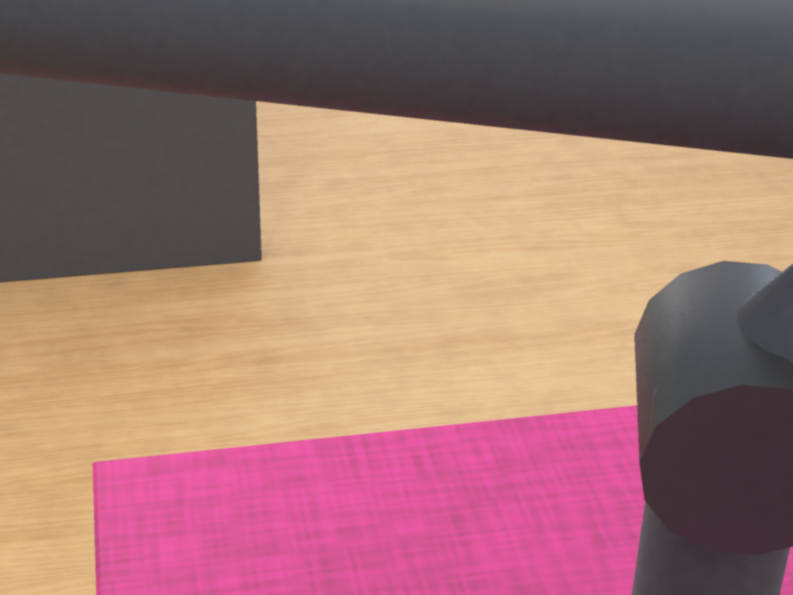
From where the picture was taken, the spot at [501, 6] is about 0.36 m away.
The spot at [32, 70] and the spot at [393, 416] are 1.74 m apart.
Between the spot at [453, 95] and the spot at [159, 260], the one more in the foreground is the spot at [453, 95].
